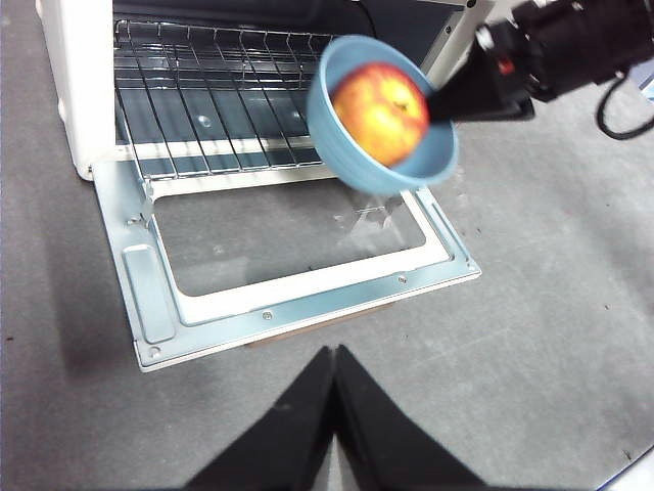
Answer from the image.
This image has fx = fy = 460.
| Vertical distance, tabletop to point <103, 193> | 33 mm. |
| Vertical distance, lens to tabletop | 334 mm. |
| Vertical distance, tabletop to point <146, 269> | 39 mm. |
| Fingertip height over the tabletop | 224 mm. |
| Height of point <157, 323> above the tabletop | 43 mm. |
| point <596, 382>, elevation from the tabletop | 0 mm. |
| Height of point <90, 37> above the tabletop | 151 mm. |
